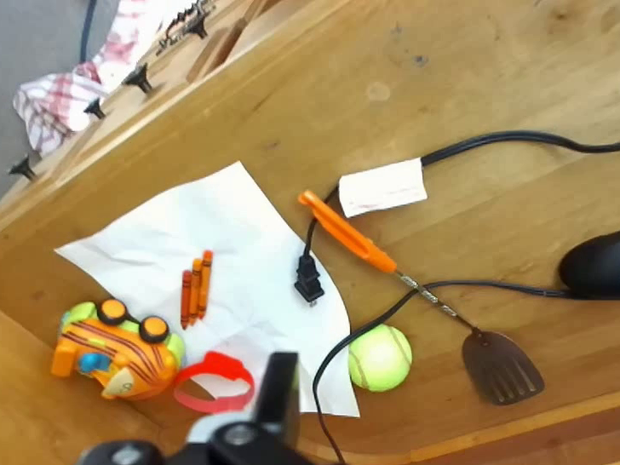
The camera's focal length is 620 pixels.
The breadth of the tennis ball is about 61 mm.
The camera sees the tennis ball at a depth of 567 mm.
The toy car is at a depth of 605 mm.
